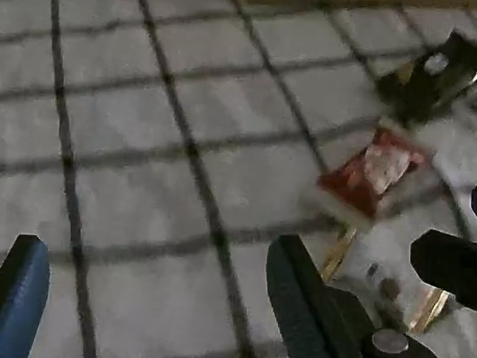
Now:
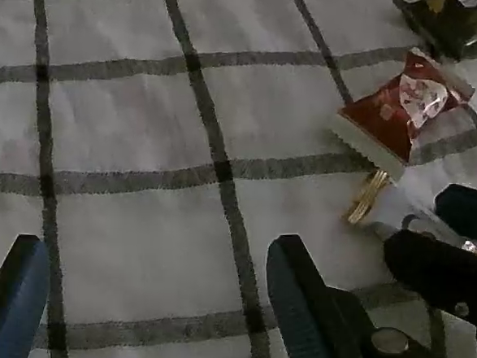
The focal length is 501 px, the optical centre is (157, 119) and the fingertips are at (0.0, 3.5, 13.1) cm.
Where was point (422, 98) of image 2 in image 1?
[385, 166]
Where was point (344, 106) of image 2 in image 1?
[320, 177]
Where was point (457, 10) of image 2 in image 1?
[424, 77]
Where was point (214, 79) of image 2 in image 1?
[210, 161]
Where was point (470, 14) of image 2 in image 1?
[436, 79]
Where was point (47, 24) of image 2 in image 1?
[68, 120]
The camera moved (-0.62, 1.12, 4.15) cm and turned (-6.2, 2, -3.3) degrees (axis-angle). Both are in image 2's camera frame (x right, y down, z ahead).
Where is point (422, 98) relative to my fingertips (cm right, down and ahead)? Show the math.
Same point in image 1: (385, 166)
Lens distortion: too large to triangulate
Estimated depth ≈ 17.1 cm
Right of the camera ≈ 10.0 cm
Down from the camera ≈ -0.8 cm
Offset = (right, down, depth) - fingertips = (10.0, -0.8, 17.1) - (0.0, 3.5, 13.1) = (10.0, -4.3, 4.0) cm
Between the fingers? no
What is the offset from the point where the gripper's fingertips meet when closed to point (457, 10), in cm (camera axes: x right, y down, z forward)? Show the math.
Same point in image 1: (424, 77)
Lens distortion: too large to triangulate
Estimated depth ≈ 21.8 cm
Right of the camera ≈ 15.3 cm
Down from the camera ≈ -5.5 cm
Offset = (right, down, depth) - fingertips = (15.3, -5.5, 21.8) - (0.0, 3.5, 13.1) = (15.3, -9.0, 8.7) cm
Between the fingers? no
